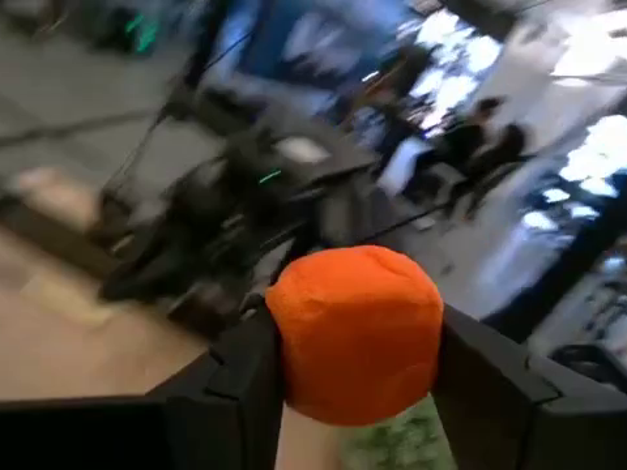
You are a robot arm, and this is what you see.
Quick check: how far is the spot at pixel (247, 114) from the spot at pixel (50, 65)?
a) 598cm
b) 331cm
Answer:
b)
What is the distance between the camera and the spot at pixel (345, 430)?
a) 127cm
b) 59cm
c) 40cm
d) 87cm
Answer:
b)
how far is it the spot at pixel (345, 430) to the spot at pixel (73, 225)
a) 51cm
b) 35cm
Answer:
a)
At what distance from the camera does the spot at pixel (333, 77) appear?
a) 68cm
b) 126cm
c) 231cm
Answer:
b)
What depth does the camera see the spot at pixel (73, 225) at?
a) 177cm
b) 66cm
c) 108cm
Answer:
b)
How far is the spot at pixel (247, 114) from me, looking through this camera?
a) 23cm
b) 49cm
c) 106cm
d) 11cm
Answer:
c)
